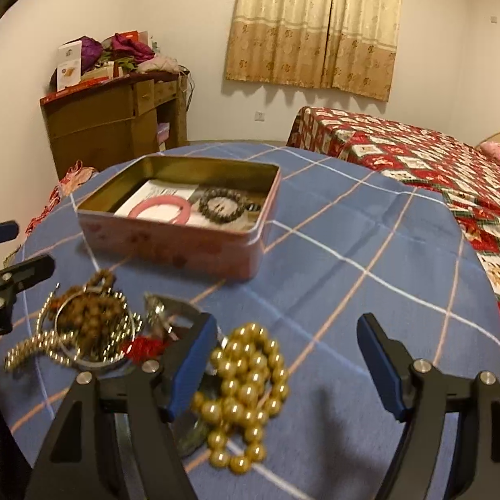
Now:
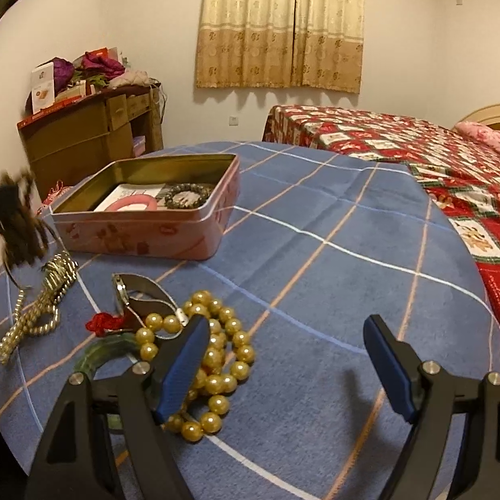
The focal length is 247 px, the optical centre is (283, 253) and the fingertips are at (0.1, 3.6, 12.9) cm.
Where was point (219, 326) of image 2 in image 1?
[264, 361]
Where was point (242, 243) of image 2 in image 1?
[284, 266]
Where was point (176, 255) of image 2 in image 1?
[216, 272]
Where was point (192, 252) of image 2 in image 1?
[234, 272]
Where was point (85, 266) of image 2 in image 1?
[113, 270]
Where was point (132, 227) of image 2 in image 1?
[168, 239]
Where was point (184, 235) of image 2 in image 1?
[227, 255]
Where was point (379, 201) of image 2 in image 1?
[416, 231]
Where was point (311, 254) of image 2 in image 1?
[352, 285]
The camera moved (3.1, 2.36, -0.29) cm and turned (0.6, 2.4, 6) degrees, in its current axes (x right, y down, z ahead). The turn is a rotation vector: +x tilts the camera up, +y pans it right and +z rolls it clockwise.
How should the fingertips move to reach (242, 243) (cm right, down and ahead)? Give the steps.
Same point in image 1: (284, 266)
Lens distortion: small
Without the rotation = (284, 266) rotated by (-0.6, -2.4, -6) degrees = (275, 269)
Disparity in x = 275 - 242 = 33 px
Pixels from centre = 275 - 283 = -8 px
Depth = (focal length * move right - pixels from centre * move ahead) / disparity = (247 * 3.1 - (-8) * (-0.29)) / 33 = (765.7 - 2.32) / 33 = 763.38 / 33 = 23.1 cm
Right of the camera = (x - centre x) * depth / focal length = (242 - 283) * 23.1 / 247 = -3.8 cm
Down from the camera = (y - centre y) * depth / focal length = (243 - 253) * 23.1 / 247 = -0.9 cm
Offset = (right, down, depth) - fingertips = (-3.8, -0.9, 23.1) - (0.1, 3.6, 12.9) = (-3.9, -4.5, 10.2) cm
Between the fingers? no
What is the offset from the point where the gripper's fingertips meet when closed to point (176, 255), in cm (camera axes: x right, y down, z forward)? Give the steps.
Same point in image 1: (216, 272)
Lens distortion: too large to triangulate
Depth: about 20.3 cm
Right of the camera: about -9.4 cm
Down from the camera: about 0.2 cm
Offset = (right, down, depth) - fingertips = (-9.4, 0.2, 20.3) - (0.1, 3.6, 12.9) = (-9.5, -3.4, 7.4) cm
Between the fingers? no
